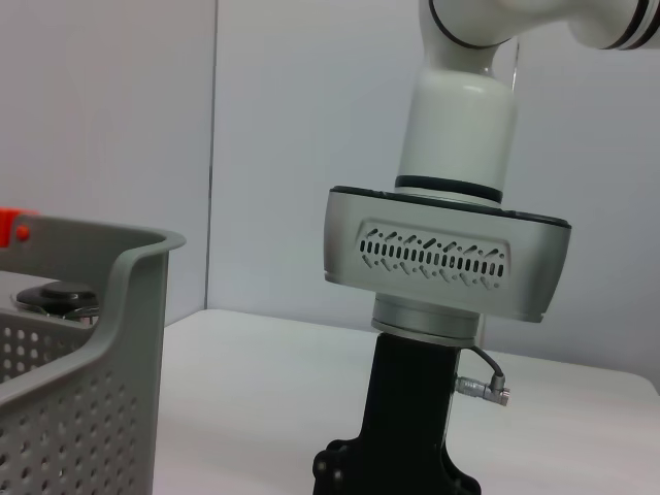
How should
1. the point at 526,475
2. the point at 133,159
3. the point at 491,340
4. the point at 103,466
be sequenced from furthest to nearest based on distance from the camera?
the point at 491,340 > the point at 133,159 > the point at 526,475 > the point at 103,466

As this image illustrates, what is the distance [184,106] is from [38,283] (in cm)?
29.6

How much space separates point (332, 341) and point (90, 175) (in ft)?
1.12

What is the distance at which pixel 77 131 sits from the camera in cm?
59.9

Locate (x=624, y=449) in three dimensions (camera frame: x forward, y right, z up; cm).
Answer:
(54.6, 25.9, -17.1)

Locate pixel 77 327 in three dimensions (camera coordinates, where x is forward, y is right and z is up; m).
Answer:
(0.373, -0.145, -0.045)

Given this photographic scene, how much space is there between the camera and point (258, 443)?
506 mm

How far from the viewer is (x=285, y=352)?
726 mm

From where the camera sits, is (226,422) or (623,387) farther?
(623,387)

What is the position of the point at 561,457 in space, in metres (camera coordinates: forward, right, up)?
(0.522, 0.196, -0.170)

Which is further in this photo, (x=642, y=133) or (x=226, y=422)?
(x=642, y=133)

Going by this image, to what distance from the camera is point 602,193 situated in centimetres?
75.1

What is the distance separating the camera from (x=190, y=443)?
498 mm

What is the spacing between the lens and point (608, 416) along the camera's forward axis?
0.62 meters

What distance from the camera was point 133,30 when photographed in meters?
0.66

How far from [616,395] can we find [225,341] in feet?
1.43

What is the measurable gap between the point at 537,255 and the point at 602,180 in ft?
1.74

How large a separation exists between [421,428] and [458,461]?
202mm

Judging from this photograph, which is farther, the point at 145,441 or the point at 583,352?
the point at 583,352

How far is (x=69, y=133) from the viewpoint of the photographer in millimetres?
589

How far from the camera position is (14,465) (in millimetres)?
224

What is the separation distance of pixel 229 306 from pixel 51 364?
655mm

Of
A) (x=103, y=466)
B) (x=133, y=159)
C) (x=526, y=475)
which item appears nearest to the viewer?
(x=103, y=466)
